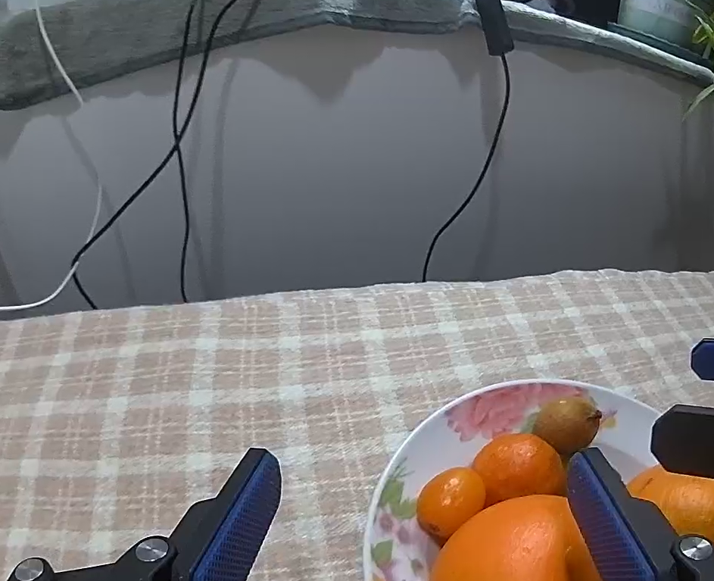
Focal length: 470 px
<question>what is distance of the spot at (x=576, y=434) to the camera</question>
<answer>Its depth is about 174 millimeters.</answer>
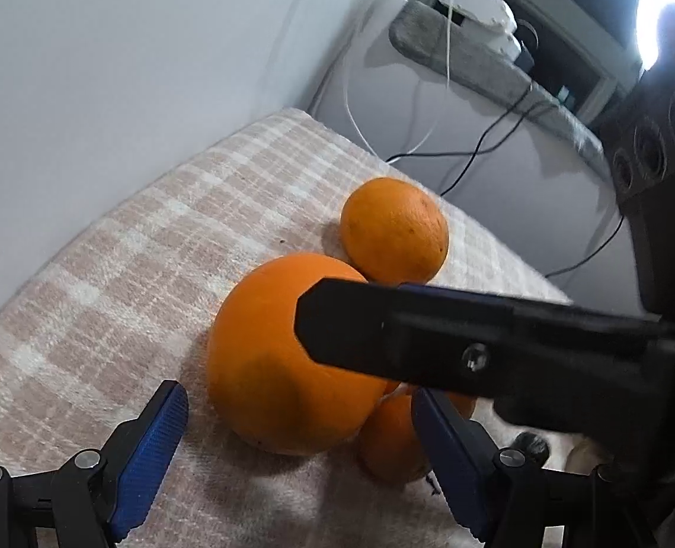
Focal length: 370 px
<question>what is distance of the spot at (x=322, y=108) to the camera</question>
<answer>Its depth is about 514 millimeters.</answer>
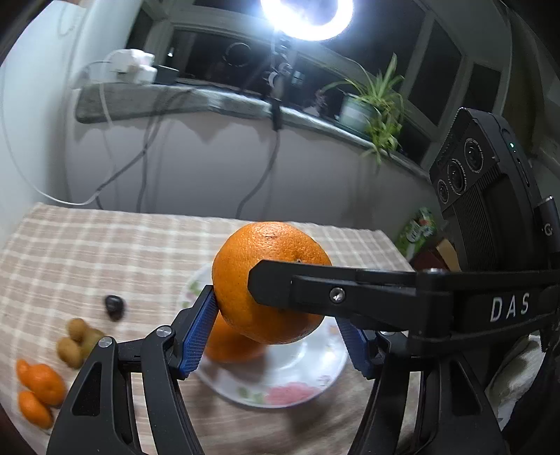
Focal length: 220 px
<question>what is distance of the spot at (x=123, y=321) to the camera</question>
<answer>Its depth is about 167 millimeters.</answer>
